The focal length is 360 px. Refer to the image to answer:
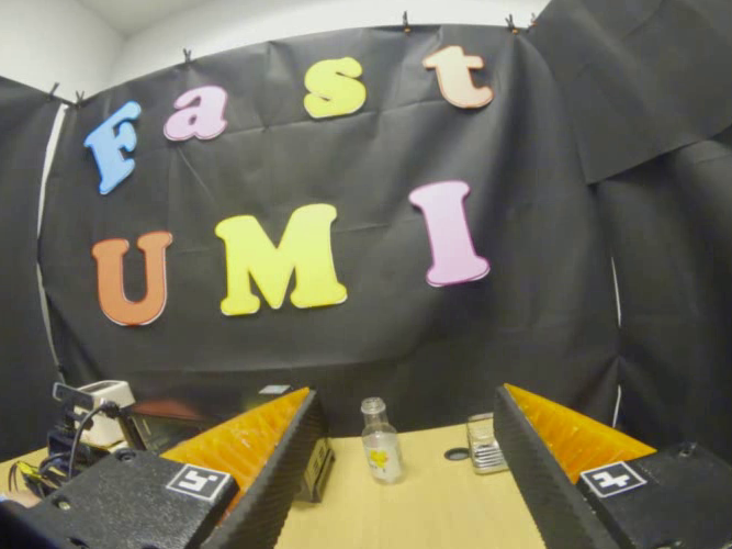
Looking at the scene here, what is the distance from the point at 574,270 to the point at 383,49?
990mm

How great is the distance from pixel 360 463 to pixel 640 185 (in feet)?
3.07

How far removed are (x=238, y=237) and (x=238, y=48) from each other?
803mm

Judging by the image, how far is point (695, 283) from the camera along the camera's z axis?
19.38 inches

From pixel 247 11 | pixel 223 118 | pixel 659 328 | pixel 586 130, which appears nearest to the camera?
pixel 659 328

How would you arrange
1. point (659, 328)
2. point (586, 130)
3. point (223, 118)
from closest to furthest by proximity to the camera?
1. point (659, 328)
2. point (586, 130)
3. point (223, 118)

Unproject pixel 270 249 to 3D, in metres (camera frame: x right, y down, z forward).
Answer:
(-0.256, -0.072, 0.924)

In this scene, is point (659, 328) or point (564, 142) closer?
point (659, 328)

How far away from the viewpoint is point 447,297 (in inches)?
34.33

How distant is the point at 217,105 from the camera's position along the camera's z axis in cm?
96.1

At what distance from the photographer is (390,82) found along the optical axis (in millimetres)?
947

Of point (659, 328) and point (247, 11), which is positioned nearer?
point (659, 328)

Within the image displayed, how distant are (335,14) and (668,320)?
1.83 meters

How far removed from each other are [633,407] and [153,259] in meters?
1.44

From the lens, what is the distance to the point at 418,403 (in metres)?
0.86

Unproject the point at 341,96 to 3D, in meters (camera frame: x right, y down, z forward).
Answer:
(-0.085, -0.604, 0.945)

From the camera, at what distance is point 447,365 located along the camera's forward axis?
0.86 metres

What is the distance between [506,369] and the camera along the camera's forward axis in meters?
0.85

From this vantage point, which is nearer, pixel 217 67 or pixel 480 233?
pixel 480 233

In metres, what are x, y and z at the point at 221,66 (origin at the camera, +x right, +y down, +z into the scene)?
(-0.536, -0.809, 0.974)

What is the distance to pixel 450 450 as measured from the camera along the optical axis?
24.18 inches

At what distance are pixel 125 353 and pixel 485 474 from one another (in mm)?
1047

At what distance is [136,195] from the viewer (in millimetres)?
944
